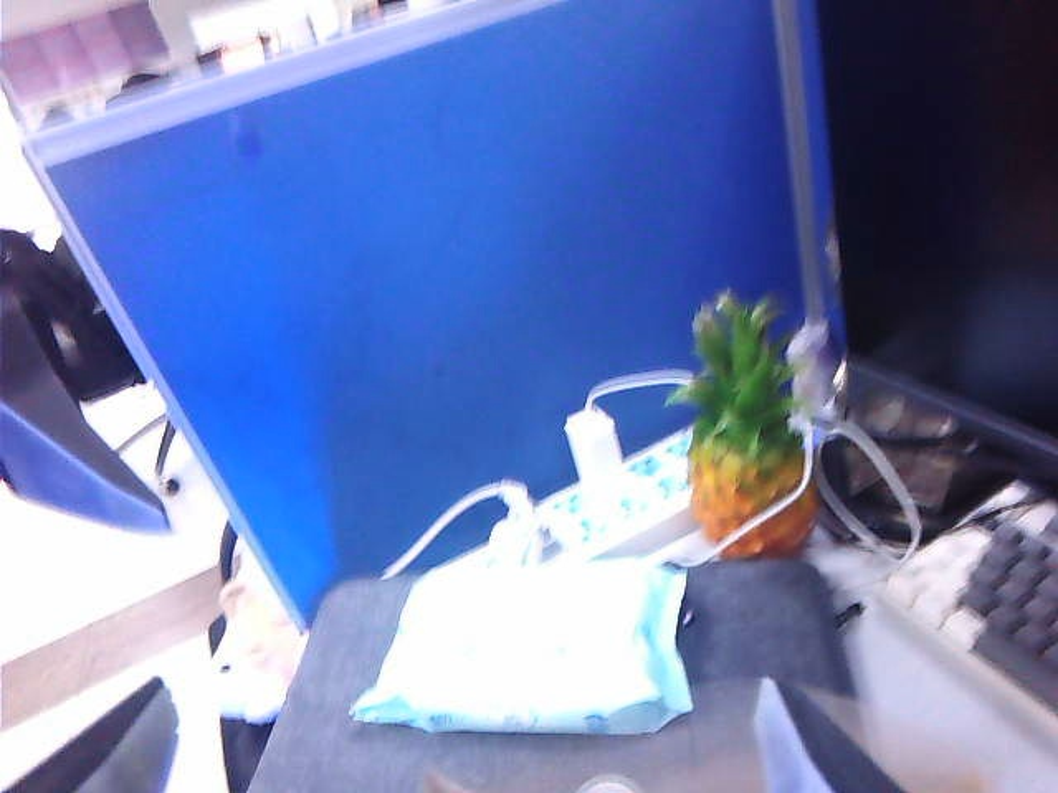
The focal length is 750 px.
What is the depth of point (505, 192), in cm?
61.6
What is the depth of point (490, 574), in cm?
60.9
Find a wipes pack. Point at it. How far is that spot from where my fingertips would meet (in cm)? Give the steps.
Where the fingertips would meet: at (468, 686), depth ~ 9.6 cm
Wipes pack: at (529, 666), depth ~ 52.0 cm
Forward = object depth - fingertip depth = 52.0 - 9.6 = 42.4 cm
Right of the fingertips ~ 0.3 cm
Down from the fingertips ~ 15.1 cm
Total distance = sqrt(forward**2 + right**2 + down**2) = sqrt(42.4**2 + 0.3**2 + 15.1**2) = 45.0 cm
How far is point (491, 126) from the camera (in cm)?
59.3
